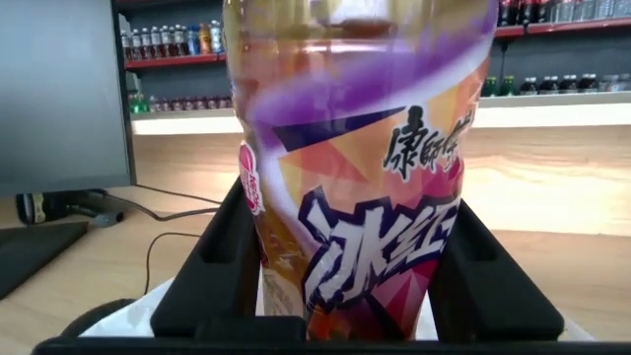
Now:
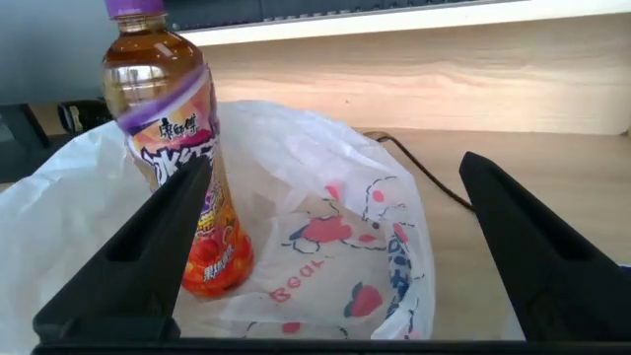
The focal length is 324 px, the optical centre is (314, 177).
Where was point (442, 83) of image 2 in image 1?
[495, 179]
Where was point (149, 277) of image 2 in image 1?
on the gripper
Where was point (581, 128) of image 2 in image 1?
out of view
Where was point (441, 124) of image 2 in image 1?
[493, 223]
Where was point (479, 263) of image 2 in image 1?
out of view
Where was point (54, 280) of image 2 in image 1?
out of view
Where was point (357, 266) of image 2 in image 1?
out of view
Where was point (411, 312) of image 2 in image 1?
out of view
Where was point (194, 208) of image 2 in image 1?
on the gripper
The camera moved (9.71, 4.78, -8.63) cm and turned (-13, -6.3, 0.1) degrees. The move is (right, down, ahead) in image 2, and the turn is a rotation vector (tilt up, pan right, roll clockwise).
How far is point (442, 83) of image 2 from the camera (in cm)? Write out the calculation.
Same point in image 1: (495, 179)
Lens distortion: small
Without the rotation = (495, 179) rotated by (13, 6.3, -0.1) degrees = (551, 101)
Shift in x = 551 − 442 = 109 px
Pixels from centre = 551 − 314 = 237 px
Depth = (focal length × move right − pixels from centre × move ahead) / shift = (324 × 9.71 − 237 × (-8.63)) / 109 = (3146.04 − (-2045.31)) / 109 = 5191.35 / 109 = 47.6 cm
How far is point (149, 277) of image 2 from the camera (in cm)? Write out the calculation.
Same point in image 1: it moves with the camera, so can't triangulate
Estimated depth ≈ 7.6 cm
